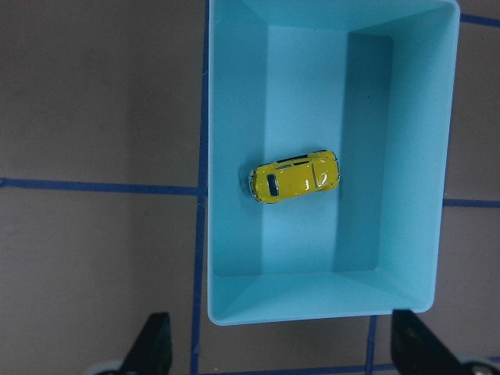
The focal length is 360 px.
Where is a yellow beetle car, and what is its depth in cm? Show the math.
Pixel: (291, 177)
Edges: (250, 188), (338, 166)
Apparent size = √((338 - 250)² + (188 - 166)²) = 91 px
True size ≈ 10.5 cm
Depth = focal length · true size / apparent size = 360 · 10.5 / 91 = 41.5 cm
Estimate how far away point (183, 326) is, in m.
0.453
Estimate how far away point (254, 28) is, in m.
0.420
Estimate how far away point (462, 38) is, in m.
0.457
